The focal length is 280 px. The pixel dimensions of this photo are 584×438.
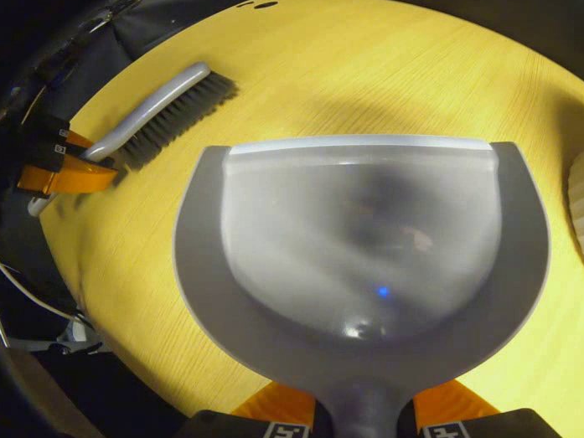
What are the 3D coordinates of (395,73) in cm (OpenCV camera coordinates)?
(10.1, -19.0, 24.4)

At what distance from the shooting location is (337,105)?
247 millimetres

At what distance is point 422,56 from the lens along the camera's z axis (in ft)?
0.798

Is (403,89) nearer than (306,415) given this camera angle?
No

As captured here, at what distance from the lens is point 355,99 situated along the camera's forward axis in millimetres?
245

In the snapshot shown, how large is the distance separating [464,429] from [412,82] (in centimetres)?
32.6

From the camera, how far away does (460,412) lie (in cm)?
5.9

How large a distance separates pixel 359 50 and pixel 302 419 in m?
0.371

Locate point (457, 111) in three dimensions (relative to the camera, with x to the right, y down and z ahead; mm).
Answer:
(166, -137, 225)

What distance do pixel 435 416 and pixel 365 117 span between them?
0.266 m

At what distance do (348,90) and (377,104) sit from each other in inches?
1.44

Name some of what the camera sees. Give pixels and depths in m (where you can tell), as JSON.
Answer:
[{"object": "dustpan", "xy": [359, 260]}, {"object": "worktop", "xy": [410, 67], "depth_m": 0.243}, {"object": "broom", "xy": [167, 113]}]

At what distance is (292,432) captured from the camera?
0.201 ft

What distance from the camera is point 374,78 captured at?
24.7 cm

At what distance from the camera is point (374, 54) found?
0.828 ft

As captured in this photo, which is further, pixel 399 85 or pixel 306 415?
pixel 399 85

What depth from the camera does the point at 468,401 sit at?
2.51 inches
